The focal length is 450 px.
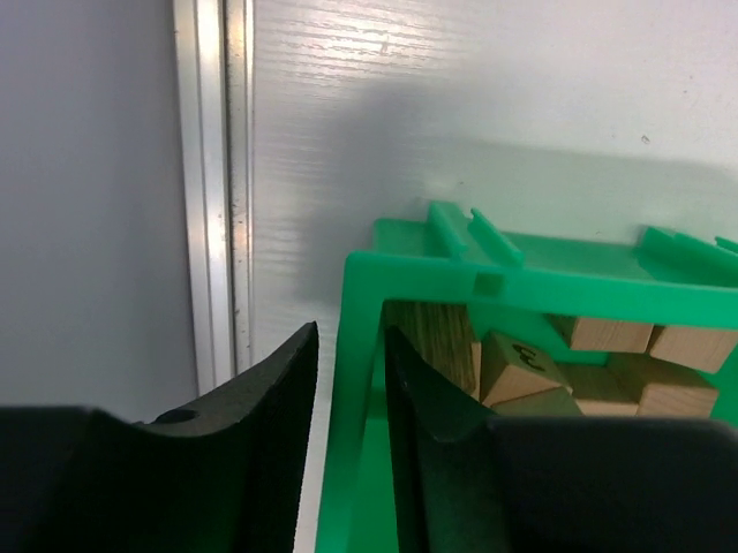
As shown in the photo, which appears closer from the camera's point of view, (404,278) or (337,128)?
(404,278)

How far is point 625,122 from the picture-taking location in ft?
0.551

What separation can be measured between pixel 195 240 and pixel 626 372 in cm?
19.6

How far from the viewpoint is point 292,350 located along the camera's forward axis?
11.7 centimetres

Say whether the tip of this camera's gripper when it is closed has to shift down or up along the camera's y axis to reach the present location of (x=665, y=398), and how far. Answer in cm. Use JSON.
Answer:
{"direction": "down", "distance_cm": 2.9}

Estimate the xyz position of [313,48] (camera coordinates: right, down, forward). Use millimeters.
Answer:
(-19, -82, 158)

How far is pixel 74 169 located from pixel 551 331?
19.1cm

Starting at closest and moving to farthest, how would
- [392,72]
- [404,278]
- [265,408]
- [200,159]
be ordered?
[265,408], [404,278], [392,72], [200,159]

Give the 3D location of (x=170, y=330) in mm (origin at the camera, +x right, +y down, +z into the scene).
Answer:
(-94, 24, 213)

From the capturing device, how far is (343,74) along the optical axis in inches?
6.36

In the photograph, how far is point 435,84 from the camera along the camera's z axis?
0.535ft

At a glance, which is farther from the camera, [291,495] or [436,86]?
[436,86]

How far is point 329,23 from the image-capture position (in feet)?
0.510

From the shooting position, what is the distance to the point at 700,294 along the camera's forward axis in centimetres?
11.1

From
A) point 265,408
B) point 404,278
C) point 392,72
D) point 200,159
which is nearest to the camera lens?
point 265,408

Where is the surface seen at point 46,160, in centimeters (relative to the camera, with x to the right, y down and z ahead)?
(-9.6, -3.5, 13.3)

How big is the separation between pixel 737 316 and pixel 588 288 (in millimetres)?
41

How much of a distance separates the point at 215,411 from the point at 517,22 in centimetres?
15.7

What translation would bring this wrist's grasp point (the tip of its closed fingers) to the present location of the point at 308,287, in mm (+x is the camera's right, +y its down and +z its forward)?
(-19, -14, 43)

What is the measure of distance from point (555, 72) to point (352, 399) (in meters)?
0.135

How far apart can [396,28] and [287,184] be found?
0.224 feet

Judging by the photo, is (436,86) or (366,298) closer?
(366,298)

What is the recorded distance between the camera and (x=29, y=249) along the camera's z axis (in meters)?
0.131

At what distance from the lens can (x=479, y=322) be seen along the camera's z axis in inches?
7.62

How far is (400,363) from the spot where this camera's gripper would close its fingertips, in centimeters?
4.3

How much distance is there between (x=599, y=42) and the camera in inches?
6.21

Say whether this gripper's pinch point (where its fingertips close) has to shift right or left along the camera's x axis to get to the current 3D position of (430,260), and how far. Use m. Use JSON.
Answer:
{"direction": "right", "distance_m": 0.021}
